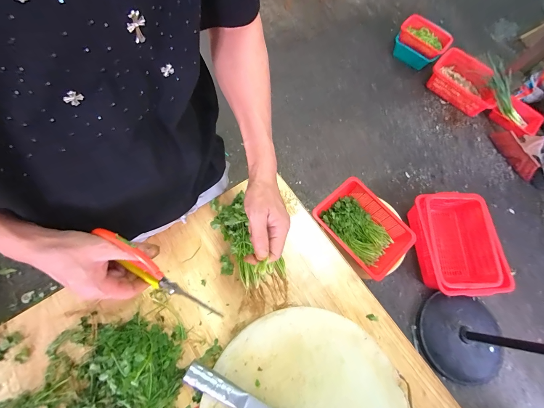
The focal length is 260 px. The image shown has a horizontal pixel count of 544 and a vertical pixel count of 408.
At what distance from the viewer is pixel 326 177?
1535 millimetres

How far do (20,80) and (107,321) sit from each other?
45.6cm

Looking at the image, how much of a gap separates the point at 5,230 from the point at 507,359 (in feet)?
5.801

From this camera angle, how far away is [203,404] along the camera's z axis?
0.438 meters

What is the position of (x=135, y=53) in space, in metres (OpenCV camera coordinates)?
(-0.126, -0.140, 0.237)

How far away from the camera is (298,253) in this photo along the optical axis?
0.576 m

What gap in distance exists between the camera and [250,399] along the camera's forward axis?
1.410 ft

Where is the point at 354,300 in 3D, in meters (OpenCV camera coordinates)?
(0.178, 0.211, 0.555)

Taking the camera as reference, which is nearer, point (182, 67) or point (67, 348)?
point (182, 67)

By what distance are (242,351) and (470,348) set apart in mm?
1237

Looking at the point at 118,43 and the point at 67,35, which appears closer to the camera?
the point at 67,35

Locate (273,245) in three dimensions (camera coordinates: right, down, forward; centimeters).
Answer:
(0.3, 6.1, 37.2)

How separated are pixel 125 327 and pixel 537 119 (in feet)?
8.056

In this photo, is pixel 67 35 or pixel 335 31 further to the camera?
pixel 335 31

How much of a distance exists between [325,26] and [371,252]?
1952mm

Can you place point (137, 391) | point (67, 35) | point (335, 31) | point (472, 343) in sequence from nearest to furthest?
1. point (67, 35)
2. point (137, 391)
3. point (472, 343)
4. point (335, 31)

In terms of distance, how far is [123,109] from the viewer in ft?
0.882

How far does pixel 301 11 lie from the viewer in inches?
81.54

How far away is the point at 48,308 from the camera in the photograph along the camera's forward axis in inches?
19.45

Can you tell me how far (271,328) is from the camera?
19.11 inches

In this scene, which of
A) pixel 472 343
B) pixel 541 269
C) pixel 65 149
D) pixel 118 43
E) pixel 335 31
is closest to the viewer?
pixel 118 43

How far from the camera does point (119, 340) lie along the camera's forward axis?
47.3 centimetres

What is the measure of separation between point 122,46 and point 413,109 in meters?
2.004
